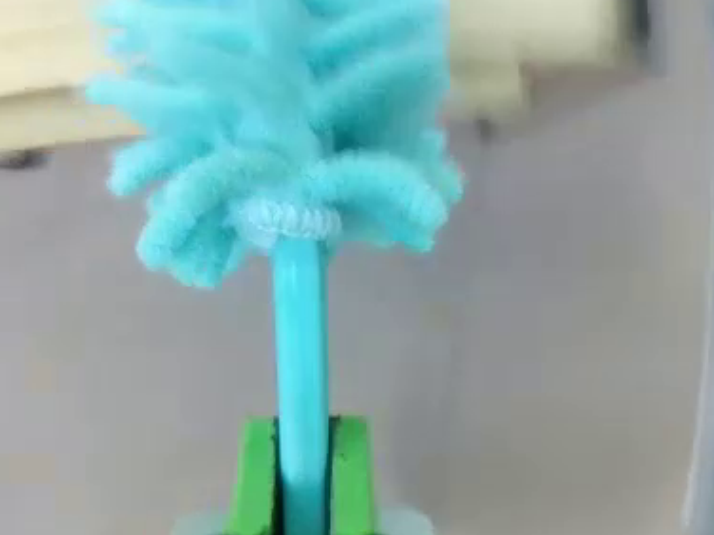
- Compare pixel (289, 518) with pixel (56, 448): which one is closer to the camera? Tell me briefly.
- Of pixel (56, 448) and pixel (289, 518), the one nearer the lens is pixel (289, 518).
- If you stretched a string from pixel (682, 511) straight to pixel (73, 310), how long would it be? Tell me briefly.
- The 3D distance between pixel (682, 511) and pixel (73, 310) comes to 61.2cm.
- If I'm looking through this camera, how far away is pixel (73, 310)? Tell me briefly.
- From the lens, pixel (73, 310) is about 58.4cm away.
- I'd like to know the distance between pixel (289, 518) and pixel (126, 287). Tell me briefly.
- Taking depth into account, pixel (289, 518) and pixel (126, 287) are 48.1cm apart.
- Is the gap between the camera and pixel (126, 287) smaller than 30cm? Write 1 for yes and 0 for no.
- 0
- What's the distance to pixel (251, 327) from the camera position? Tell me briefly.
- In this image, the depth of pixel (251, 327) is roughly 57.9cm.
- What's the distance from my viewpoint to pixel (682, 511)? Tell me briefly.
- Pixel (682, 511) has a depth from the camera of 59.0cm.
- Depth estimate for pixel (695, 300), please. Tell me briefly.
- Pixel (695, 300) is at a depth of 55.9cm.
